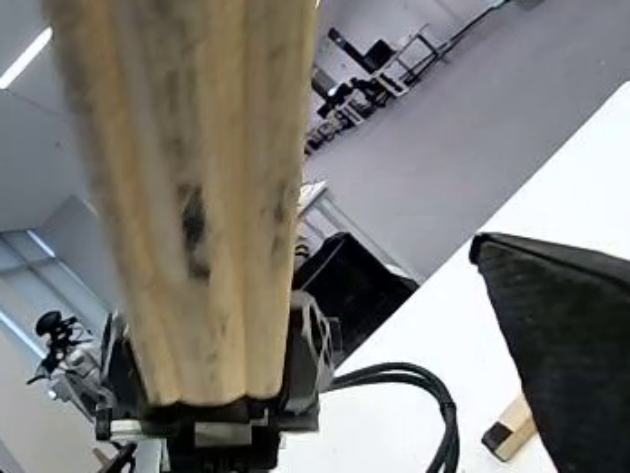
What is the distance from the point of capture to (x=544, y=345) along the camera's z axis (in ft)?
0.282

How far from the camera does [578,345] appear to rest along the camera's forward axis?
78 mm

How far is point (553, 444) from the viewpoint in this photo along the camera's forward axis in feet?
0.278

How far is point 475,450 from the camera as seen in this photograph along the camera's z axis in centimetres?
44.8

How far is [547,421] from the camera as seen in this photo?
85 millimetres

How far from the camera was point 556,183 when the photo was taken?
706mm

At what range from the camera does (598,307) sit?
74 mm
